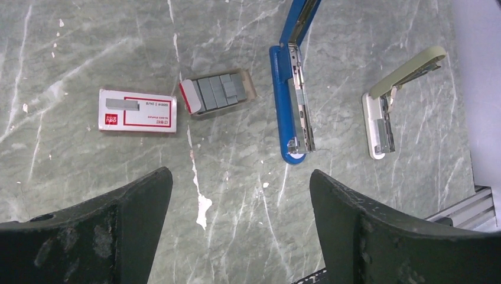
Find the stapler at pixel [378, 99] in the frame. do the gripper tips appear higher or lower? lower
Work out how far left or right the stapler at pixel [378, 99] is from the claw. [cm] 19.6 right
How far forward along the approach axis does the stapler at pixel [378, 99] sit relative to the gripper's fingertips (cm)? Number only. 21.3
